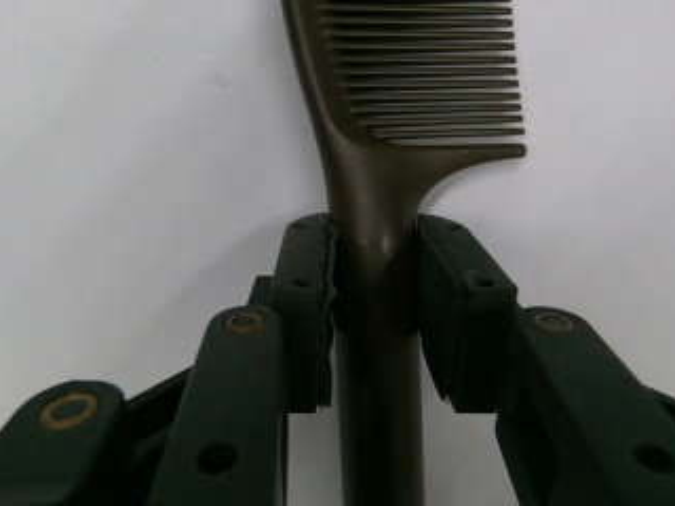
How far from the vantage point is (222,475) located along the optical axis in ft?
0.151

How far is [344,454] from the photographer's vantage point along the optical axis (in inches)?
3.82

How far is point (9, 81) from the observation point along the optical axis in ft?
0.349

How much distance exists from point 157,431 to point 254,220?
5.4cm

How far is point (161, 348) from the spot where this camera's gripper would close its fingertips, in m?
0.058

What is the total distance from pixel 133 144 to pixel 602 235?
0.111 meters

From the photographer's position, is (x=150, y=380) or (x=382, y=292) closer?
(x=382, y=292)

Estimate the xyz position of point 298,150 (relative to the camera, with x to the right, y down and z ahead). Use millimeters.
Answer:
(-9, -24, 106)

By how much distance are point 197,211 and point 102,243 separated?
24 mm

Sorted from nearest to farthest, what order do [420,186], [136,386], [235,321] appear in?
[235,321]
[420,186]
[136,386]

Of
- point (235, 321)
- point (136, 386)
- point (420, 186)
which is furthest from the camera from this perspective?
point (136, 386)

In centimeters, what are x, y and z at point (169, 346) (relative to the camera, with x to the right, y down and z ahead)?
(-4.1, 2.3, 11.1)

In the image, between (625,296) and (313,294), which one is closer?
(313,294)

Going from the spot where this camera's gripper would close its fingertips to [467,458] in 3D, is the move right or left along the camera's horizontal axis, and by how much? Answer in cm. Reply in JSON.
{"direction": "right", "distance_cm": 2.1}

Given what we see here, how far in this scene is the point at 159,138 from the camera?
0.107 metres

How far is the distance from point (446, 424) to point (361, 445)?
0.091 feet

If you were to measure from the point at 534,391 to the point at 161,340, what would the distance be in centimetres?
8.5

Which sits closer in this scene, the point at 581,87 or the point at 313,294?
the point at 313,294

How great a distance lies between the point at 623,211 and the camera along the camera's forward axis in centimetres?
10.5

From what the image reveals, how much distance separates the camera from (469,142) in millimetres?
94

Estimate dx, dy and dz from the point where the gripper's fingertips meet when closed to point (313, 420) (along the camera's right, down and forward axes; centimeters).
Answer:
(-1.7, 3.9, 0.1)

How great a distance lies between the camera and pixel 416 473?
96 millimetres

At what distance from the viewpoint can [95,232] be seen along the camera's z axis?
109 mm

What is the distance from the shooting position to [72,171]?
0.108m

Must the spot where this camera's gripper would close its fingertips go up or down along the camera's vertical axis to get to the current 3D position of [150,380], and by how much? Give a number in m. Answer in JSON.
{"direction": "down", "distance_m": 0.029}

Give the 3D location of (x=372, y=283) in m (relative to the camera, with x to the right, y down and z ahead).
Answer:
(0.007, 0.006, 0.090)

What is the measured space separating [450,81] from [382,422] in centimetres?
7.0
